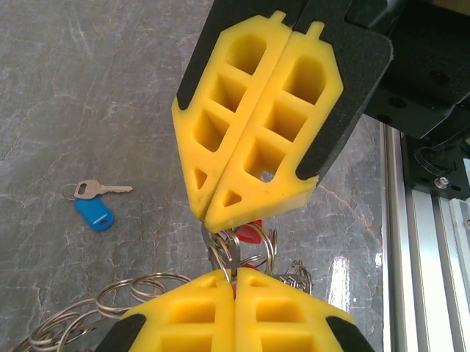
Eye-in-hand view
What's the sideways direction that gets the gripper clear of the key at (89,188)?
right
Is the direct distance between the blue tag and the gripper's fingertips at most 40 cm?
yep
